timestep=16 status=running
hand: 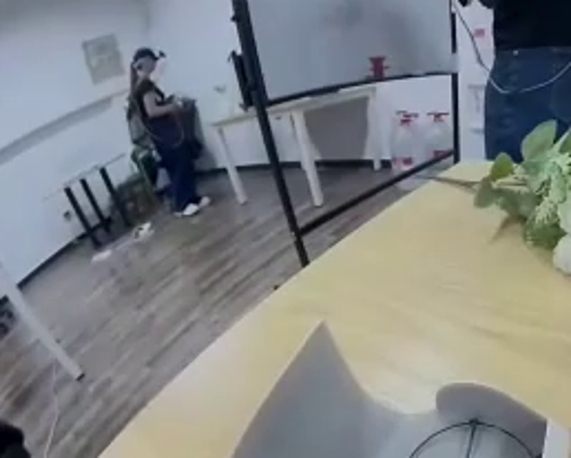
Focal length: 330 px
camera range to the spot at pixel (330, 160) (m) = 3.9
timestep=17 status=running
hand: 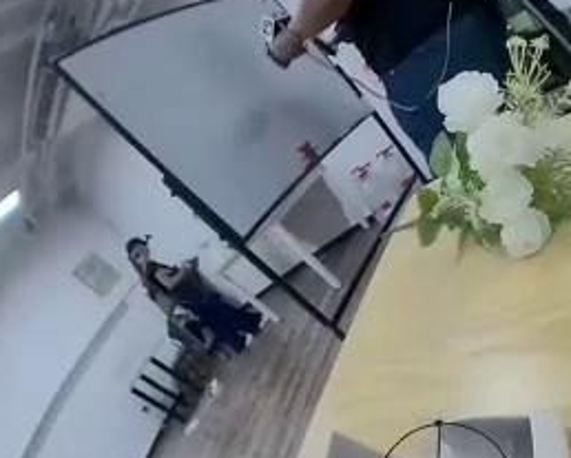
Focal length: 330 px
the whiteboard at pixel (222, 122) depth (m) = 1.5
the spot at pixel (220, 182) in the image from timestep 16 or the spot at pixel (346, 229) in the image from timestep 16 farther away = spot at pixel (220, 182) in the image from timestep 16
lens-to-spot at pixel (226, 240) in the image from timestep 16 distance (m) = 2.8
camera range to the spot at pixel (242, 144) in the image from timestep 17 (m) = 1.5
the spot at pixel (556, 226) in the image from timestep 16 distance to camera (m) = 0.2
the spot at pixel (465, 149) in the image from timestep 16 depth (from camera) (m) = 2.5
